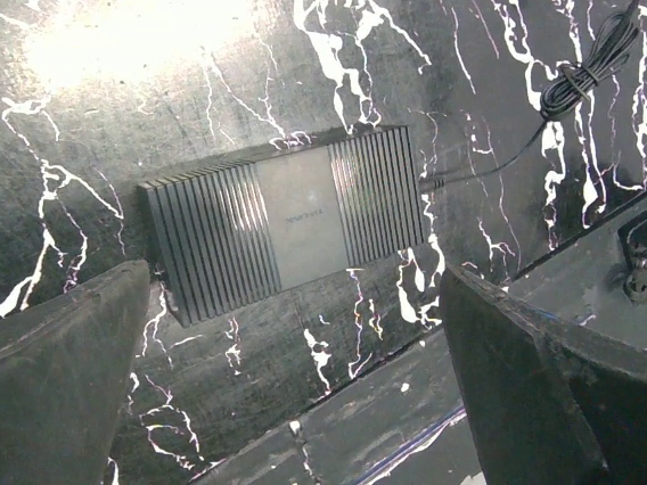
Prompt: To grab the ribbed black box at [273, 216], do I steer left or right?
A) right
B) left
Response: B

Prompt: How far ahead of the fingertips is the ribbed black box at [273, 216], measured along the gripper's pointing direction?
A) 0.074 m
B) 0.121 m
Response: A

